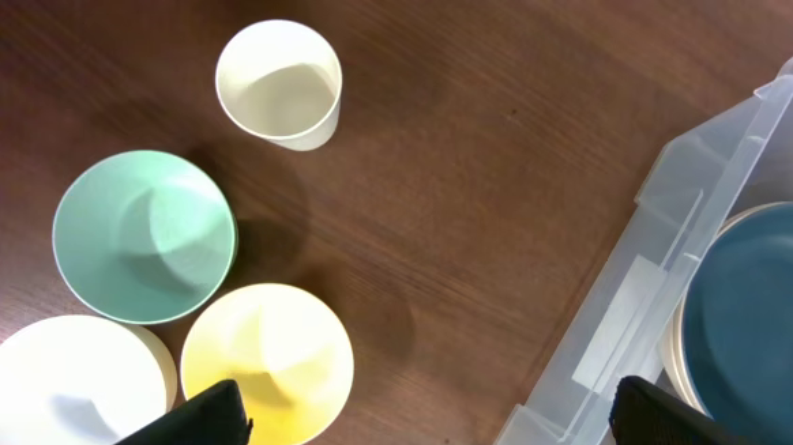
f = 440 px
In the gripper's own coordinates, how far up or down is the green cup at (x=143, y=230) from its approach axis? 6.9 cm down
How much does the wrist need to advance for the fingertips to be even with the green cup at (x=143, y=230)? 24.6 cm
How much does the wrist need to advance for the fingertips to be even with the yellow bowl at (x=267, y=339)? 21.5 cm
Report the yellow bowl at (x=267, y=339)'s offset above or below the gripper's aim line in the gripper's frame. 15.2 cm down
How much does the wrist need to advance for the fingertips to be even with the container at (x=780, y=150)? 26.7 cm
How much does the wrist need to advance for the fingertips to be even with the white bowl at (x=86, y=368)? 19.2 cm
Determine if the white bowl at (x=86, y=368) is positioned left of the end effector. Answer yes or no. Yes
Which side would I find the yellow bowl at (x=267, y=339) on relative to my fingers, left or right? Left
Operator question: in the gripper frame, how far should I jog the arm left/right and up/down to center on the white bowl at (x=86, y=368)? 27.0 cm left, 16.2 cm down
